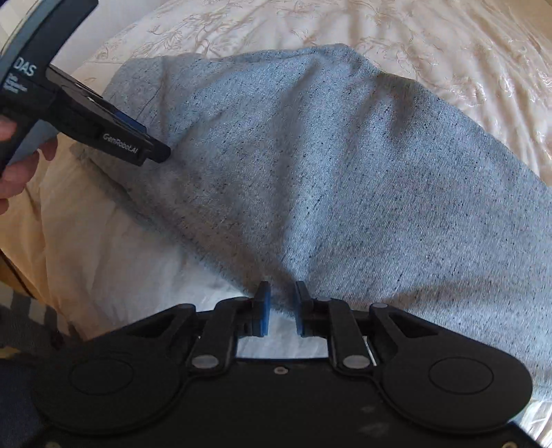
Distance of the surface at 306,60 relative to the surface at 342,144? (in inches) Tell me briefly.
I get 4.0 in.

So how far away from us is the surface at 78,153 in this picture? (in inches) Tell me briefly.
9.5 in from the camera.

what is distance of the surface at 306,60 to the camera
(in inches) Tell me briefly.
I'd estimate 7.4 in.

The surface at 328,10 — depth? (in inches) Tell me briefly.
Estimated at 11.6 in.

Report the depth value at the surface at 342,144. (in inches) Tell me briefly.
Depth: 6.1 in.

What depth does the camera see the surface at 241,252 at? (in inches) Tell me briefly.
Depth: 5.9 in.

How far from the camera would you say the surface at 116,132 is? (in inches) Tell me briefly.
Depth: 5.6 in.

